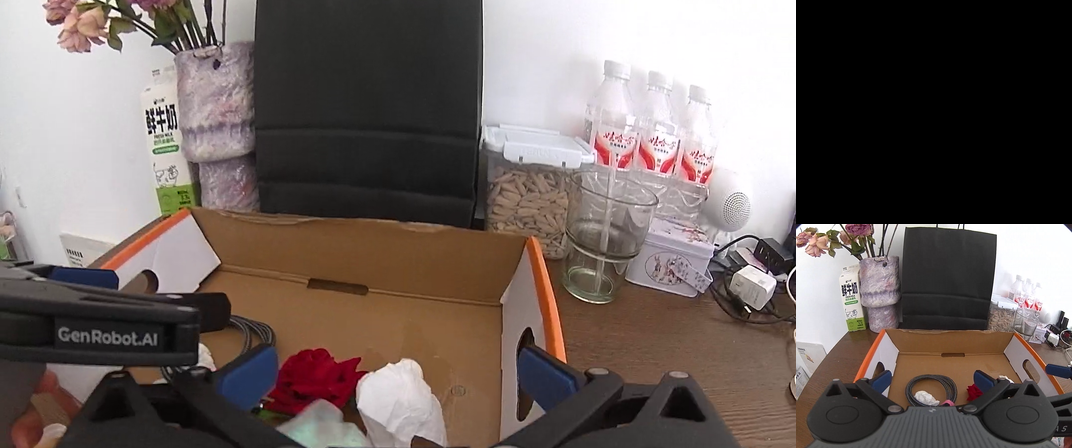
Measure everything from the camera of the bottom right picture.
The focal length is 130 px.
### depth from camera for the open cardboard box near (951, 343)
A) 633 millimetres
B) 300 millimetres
B

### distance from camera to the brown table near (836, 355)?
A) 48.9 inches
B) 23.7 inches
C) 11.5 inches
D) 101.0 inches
C

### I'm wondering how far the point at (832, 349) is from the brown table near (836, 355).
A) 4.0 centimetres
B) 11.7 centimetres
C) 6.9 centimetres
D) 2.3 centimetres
A

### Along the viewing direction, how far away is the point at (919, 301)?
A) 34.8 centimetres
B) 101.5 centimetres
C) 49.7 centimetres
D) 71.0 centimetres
A

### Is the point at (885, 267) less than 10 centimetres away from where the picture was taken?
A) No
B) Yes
A

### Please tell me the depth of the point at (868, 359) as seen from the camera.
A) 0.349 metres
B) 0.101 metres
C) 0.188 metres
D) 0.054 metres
C

